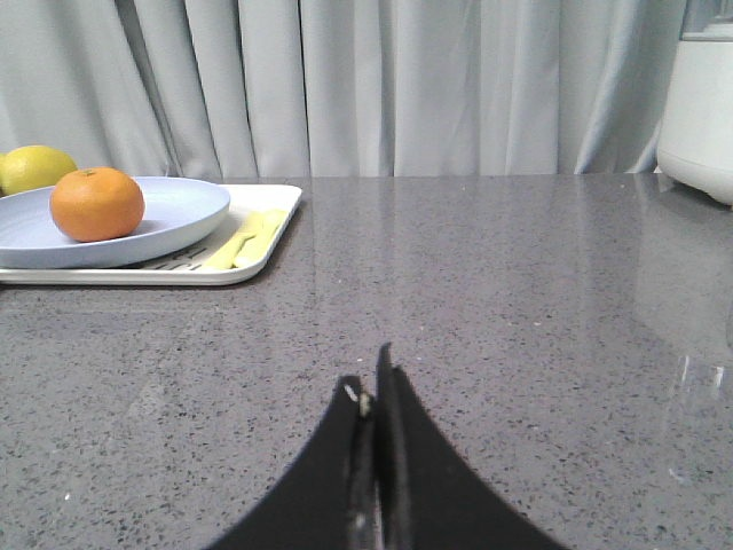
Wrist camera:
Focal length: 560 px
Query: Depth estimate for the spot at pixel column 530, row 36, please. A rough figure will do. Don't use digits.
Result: Six hundred sixty millimetres.
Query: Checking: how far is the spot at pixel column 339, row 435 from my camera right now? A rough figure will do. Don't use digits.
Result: Eighty-seven millimetres.
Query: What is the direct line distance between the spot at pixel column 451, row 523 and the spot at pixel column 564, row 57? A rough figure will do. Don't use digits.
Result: Seven hundred twenty-three millimetres.
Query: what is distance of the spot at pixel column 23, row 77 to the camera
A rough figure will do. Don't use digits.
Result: Seven hundred twenty-two millimetres.
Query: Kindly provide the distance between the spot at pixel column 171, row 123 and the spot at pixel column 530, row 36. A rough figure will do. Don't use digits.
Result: Four hundred sixty millimetres.
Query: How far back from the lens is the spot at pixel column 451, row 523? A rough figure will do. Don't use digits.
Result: Sixty-five millimetres.
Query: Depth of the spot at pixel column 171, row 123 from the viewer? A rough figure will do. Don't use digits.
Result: Seven hundred forty-two millimetres.
